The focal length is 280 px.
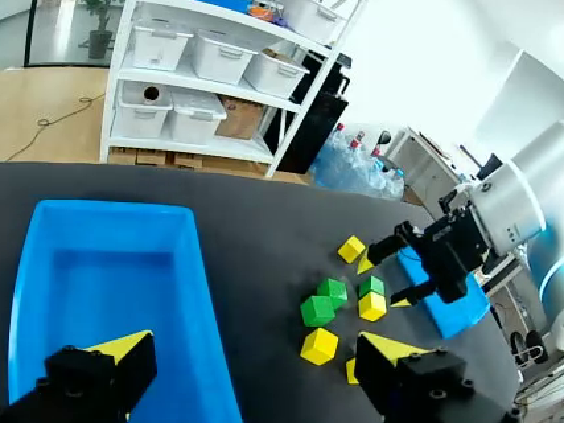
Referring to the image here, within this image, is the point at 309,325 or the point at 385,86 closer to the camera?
the point at 309,325

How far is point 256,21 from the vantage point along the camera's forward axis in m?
1.15

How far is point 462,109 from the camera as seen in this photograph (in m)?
2.63

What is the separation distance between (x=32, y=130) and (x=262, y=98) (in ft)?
4.99

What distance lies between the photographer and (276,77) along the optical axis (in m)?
1.44

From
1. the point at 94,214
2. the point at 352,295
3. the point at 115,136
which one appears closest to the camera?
the point at 94,214

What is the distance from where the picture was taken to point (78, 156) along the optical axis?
4.181 ft

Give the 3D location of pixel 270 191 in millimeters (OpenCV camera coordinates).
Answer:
(-22, -38, 512)

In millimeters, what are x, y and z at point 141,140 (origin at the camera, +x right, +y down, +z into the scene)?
(-761, -406, 1366)

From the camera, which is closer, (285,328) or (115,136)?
(285,328)

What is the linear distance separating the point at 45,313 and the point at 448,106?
11.212ft

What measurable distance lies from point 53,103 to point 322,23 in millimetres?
1964

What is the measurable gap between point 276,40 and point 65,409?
2042 millimetres

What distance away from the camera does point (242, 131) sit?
1.77 meters

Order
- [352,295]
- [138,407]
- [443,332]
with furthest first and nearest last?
[443,332] → [352,295] → [138,407]

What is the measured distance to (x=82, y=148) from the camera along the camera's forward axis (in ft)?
4.36

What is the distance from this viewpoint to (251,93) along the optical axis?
1.43 meters

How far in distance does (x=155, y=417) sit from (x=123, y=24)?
1.40m

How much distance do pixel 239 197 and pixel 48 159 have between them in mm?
1451

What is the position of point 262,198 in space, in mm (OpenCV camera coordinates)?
(-34, -22, 483)

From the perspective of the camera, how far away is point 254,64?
1.45 metres

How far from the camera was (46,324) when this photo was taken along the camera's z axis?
17.9 centimetres

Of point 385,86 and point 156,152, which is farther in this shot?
point 385,86
